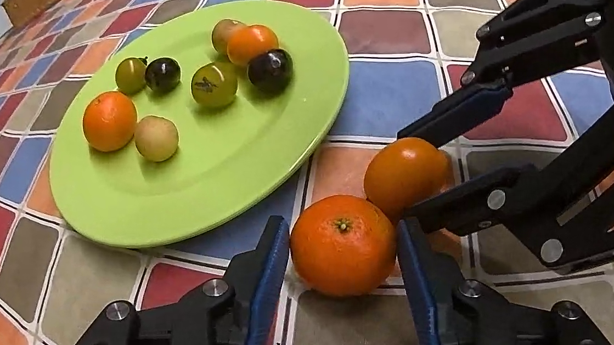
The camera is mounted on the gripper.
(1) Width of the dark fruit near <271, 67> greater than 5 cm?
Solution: nope
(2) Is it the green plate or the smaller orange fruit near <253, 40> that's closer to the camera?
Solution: the green plate
